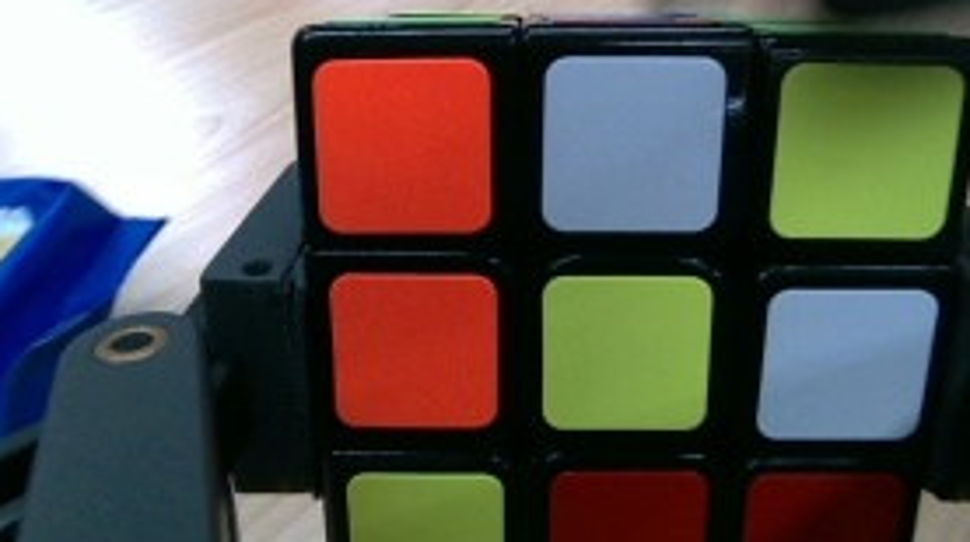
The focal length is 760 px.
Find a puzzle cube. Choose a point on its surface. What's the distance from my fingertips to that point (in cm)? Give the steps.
Where the fingertips would meet: at (578, 235), depth ≈ 11.4 cm
Puzzle cube: at (632, 305), depth ≈ 7.4 cm
Ahead = object depth - fingertip depth = 7.4 - 11.4 = -4.0 cm
Right of the fingertips ≈ 0.2 cm
Down from the fingertips ≈ 0.4 cm
Distance = √(ahead² + right² + down²) = √((-4.0)² + 0.2² + 0.4²) = 4.0 cm
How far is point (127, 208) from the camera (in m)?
0.247
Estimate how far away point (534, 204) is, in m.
0.073
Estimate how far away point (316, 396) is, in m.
0.077
